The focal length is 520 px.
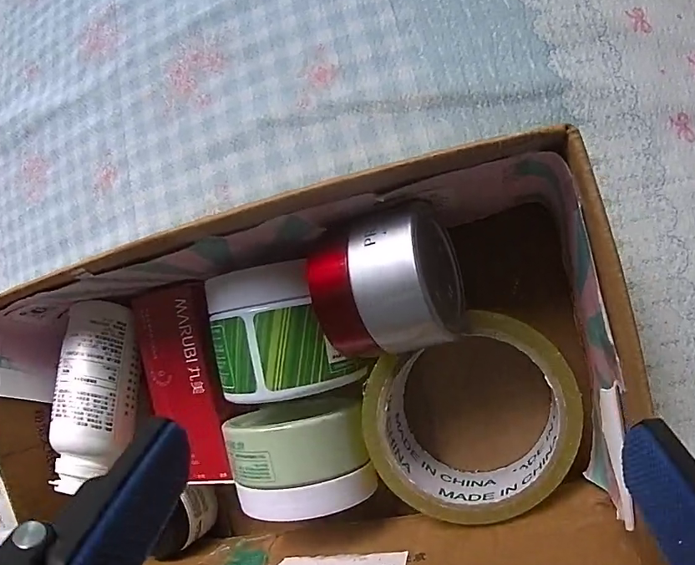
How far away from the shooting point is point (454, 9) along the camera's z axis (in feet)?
0.784

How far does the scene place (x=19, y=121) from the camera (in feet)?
1.170

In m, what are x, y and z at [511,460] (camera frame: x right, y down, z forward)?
(0.078, 0.087, 0.229)

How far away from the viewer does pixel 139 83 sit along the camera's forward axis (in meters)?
0.308

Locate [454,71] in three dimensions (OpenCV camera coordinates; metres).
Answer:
(0.052, -0.107, 0.239)

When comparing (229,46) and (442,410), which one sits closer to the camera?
(442,410)

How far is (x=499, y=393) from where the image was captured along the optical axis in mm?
233

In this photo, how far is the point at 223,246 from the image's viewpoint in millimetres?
195

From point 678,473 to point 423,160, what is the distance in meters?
0.110

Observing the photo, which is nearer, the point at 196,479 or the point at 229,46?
the point at 196,479

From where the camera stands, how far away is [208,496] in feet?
0.898

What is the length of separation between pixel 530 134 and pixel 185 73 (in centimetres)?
23.8

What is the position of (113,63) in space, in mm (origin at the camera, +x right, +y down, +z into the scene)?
(-173, -155, 318)

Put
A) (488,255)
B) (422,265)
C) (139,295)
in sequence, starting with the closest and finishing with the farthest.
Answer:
(422,265)
(488,255)
(139,295)

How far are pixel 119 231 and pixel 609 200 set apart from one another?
29.0 cm

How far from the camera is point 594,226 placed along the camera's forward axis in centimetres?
13.6

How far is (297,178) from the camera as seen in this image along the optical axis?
269mm

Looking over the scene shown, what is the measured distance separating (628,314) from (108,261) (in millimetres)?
191

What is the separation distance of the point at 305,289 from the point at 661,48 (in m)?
0.212

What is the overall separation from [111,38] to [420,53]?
23.6 cm

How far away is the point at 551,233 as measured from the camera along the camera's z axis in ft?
0.730

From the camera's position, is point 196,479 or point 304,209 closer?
point 304,209

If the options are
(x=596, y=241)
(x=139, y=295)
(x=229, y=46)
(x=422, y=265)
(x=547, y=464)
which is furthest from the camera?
(x=229, y=46)
